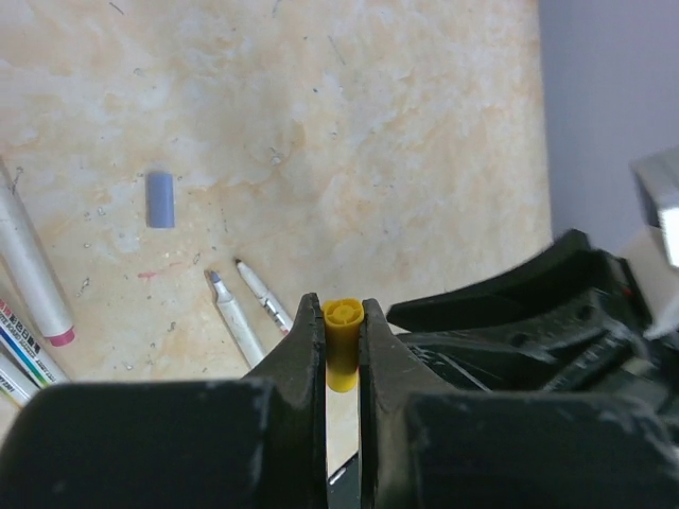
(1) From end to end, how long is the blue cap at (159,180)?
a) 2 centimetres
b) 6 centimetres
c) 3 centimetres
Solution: c
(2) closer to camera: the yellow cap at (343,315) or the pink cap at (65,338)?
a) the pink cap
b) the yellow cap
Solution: b
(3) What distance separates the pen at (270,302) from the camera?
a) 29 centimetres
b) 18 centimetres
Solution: a
